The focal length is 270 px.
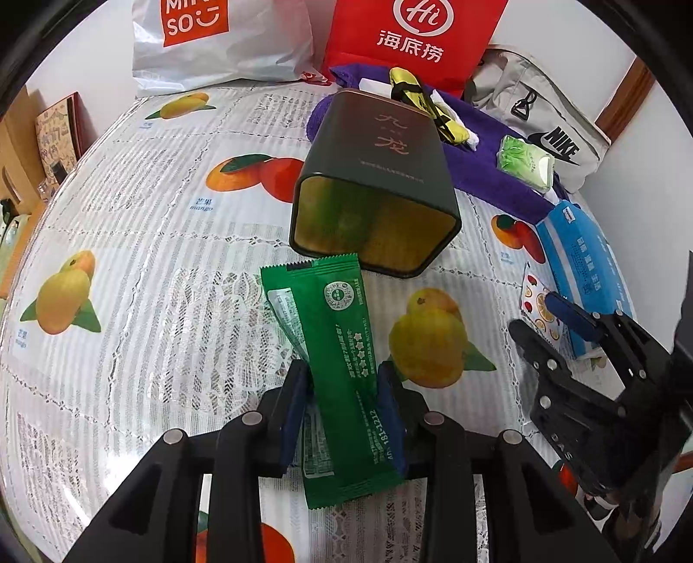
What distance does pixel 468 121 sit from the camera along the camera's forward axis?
310 millimetres

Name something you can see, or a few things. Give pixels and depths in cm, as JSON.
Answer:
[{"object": "green packet", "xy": [342, 360], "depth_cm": 11.9}]

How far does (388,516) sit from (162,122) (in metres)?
0.381

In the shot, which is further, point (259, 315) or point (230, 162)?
point (230, 162)

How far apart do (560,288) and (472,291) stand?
134 millimetres

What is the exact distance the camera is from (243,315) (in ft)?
0.433

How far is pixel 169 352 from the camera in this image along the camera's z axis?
0.114 meters

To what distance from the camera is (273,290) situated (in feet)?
0.436

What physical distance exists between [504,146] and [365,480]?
358mm

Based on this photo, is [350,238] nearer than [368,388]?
No

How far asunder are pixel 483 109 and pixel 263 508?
0.559m

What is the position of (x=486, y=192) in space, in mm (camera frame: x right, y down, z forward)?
(143, -108, 221)

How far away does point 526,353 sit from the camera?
0.487 feet

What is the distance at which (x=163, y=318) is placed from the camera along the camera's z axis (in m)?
0.120

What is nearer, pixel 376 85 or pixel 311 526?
pixel 311 526

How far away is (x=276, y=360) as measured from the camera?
126 millimetres

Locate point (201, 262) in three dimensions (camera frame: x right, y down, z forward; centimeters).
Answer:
(-8.2, -2.3, 13.8)

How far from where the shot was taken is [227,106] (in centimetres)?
21.3
